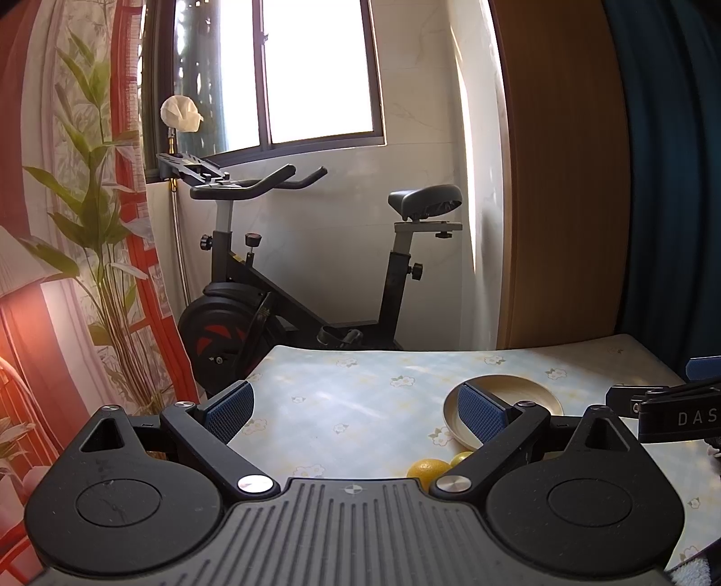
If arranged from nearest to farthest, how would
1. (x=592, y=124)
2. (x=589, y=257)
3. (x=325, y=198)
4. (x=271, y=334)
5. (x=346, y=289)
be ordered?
1. (x=592, y=124)
2. (x=589, y=257)
3. (x=271, y=334)
4. (x=325, y=198)
5. (x=346, y=289)

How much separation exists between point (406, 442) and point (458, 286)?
2.991ft

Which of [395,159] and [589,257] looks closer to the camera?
[589,257]

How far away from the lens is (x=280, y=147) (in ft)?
4.181

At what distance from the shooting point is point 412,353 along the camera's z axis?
715mm

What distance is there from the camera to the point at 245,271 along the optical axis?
1.079m

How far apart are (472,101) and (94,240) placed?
3.438ft

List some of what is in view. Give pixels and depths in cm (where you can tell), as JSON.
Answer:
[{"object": "plate", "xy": [518, 388], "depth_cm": 51.7}, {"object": "lemon", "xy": [428, 469]}]

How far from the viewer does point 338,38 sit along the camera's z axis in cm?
111.3

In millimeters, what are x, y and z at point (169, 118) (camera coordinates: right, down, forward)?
(-842, -840, 1177)

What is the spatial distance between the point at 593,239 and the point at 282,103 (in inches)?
51.05

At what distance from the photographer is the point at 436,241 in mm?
1233

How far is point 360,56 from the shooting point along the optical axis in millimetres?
1132

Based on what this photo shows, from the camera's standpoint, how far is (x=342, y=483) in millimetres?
61

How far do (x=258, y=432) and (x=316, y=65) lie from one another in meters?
1.407

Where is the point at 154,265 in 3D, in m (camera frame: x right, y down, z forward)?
(-0.548, -0.108, 0.796)

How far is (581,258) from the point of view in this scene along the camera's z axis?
1.933 ft

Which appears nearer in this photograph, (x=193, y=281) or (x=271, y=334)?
(x=271, y=334)
